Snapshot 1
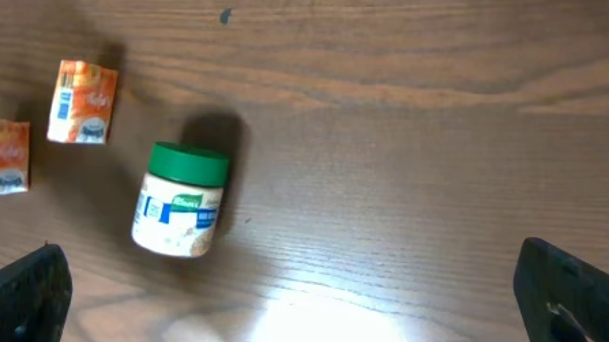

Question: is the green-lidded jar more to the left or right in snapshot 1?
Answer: left

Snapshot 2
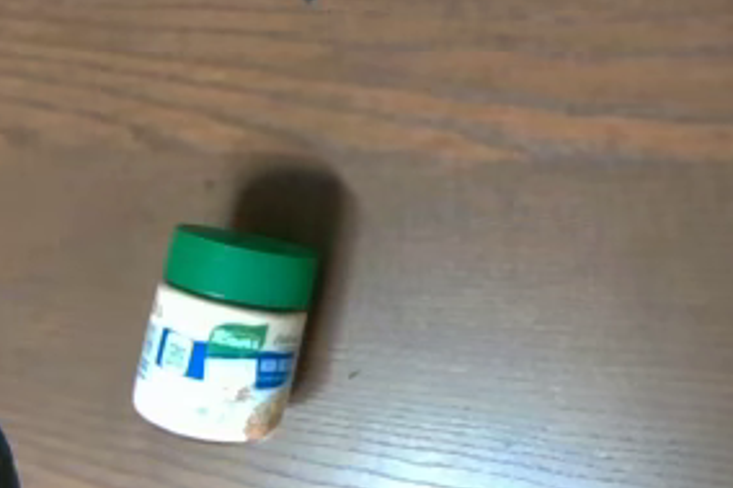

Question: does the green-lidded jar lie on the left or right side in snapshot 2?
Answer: left

